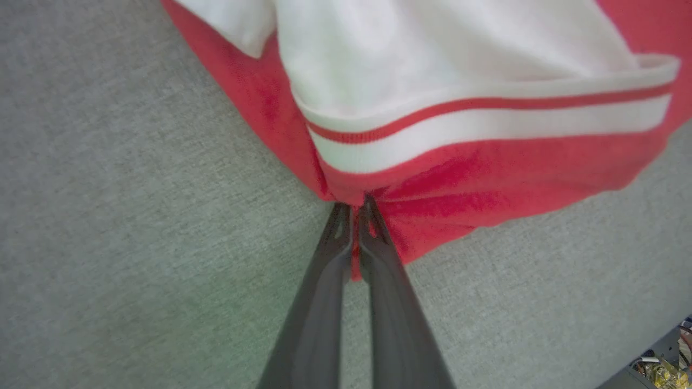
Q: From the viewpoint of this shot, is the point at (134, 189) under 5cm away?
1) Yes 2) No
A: 2
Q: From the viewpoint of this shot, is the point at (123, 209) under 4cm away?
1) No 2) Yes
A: 1
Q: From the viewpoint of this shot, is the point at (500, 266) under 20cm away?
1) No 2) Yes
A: 2
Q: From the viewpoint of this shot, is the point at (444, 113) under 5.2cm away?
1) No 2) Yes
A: 1
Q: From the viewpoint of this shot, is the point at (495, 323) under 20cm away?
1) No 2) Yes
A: 2
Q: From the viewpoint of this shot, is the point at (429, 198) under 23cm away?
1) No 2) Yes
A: 2
